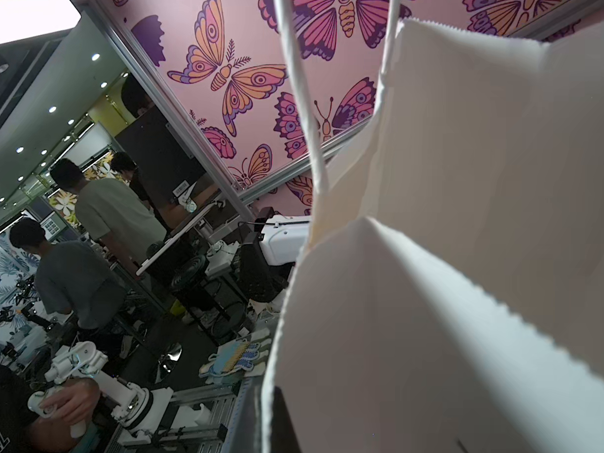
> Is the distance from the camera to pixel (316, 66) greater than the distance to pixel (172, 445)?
No.
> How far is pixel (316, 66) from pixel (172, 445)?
Approx. 0.978 metres.
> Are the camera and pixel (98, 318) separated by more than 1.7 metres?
Yes.
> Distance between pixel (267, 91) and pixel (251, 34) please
Approx. 0.108 metres.
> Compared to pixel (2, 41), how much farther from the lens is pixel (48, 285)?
Approx. 1.740 metres.
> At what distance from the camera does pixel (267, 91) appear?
Approx. 0.717 metres.
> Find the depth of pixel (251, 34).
Approx. 0.659 metres.
